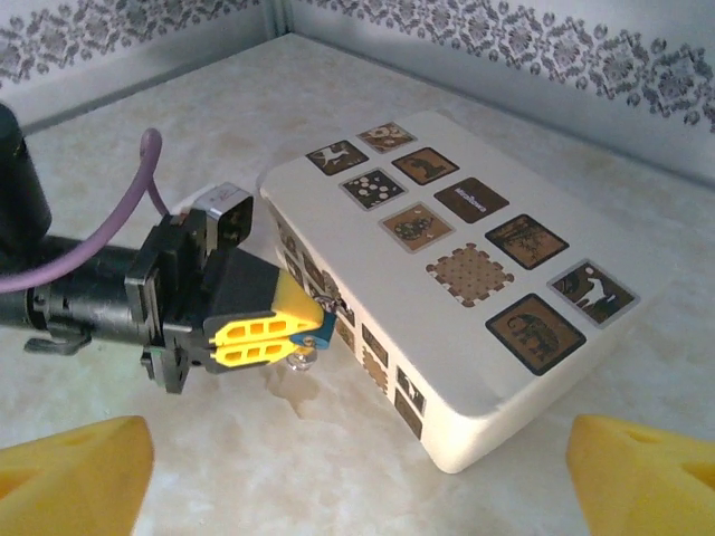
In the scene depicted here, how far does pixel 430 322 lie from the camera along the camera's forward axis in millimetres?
240

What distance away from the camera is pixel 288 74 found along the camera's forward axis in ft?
2.12

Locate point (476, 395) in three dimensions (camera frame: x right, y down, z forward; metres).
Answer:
(0.057, 0.059, 0.211)

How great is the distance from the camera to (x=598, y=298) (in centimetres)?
24.6

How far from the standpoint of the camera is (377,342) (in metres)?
0.26

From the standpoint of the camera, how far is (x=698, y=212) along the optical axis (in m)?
0.42

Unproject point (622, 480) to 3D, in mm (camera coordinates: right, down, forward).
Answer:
(47, 37, 77)

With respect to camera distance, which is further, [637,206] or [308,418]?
[637,206]

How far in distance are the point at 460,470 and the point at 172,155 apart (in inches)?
17.83

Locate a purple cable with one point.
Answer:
[115,220]

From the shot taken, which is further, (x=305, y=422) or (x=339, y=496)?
(x=305, y=422)

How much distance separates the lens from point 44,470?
0.07 m

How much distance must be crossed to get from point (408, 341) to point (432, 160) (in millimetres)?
167

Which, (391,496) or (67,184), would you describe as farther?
(67,184)

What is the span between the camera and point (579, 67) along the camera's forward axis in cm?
50.2

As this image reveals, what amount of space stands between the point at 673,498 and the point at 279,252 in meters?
0.34

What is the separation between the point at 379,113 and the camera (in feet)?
1.83

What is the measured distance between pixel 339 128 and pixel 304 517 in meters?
0.43

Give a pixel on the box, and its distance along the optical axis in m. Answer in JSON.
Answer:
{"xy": [476, 375], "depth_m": 0.218}
